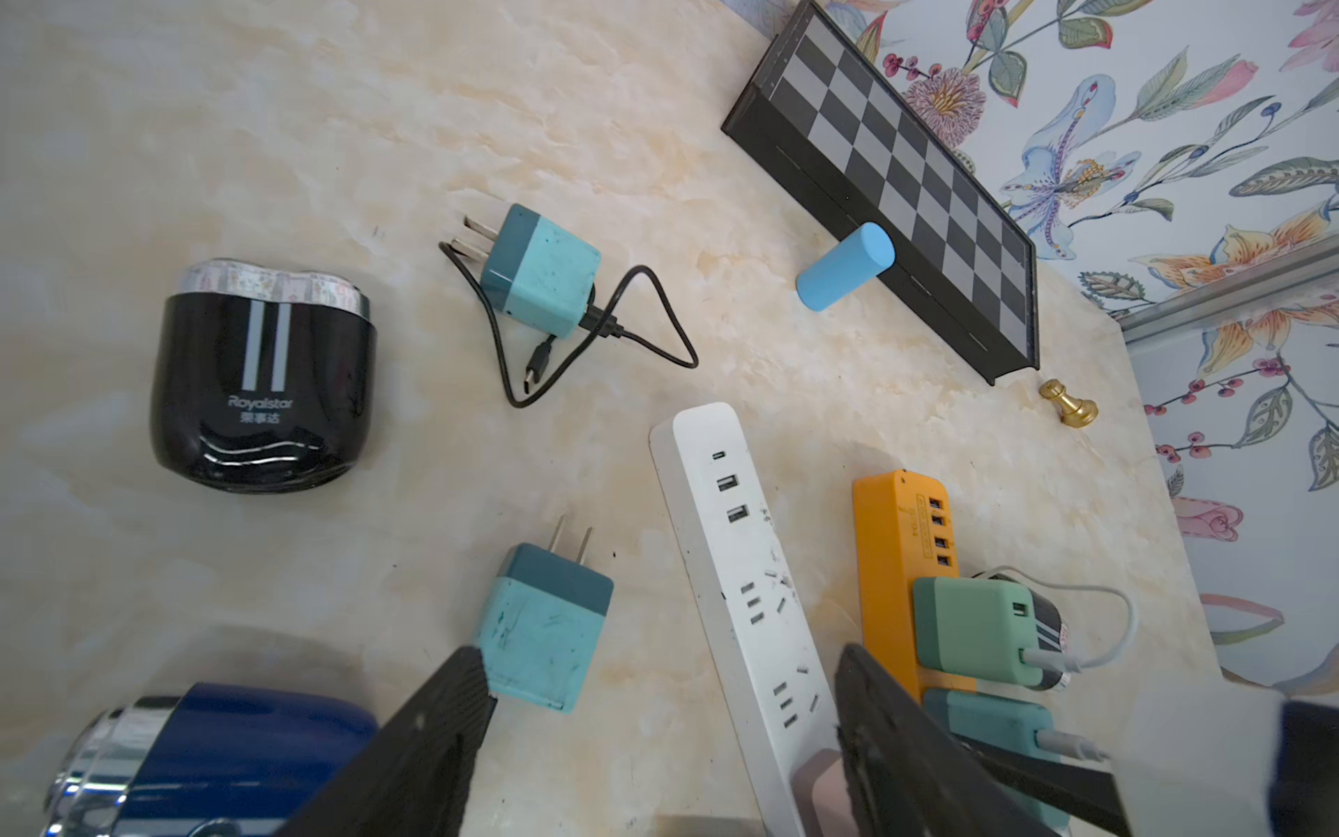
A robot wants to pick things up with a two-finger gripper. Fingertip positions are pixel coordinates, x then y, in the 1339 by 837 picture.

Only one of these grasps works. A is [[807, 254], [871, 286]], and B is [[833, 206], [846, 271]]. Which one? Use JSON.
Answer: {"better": "A", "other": "finger_hits_object"}

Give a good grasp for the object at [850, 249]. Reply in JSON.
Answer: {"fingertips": [[819, 239], [861, 305]]}

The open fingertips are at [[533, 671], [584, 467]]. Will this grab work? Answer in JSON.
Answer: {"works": false, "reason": "finger_hits_object"}

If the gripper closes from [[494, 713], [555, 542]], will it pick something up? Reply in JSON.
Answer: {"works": true}

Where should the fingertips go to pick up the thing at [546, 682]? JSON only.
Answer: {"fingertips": [[453, 592], [604, 650]]}

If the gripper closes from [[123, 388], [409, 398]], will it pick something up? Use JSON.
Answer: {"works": true}

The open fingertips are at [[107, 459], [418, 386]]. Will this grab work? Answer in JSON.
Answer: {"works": true}

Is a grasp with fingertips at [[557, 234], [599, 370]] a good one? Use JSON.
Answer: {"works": true}

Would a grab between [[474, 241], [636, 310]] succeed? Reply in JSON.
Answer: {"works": true}

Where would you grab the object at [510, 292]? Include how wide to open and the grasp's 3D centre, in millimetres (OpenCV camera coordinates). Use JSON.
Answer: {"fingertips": [[471, 244], [603, 365]], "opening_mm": 79, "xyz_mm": [-59, -45, 224]}

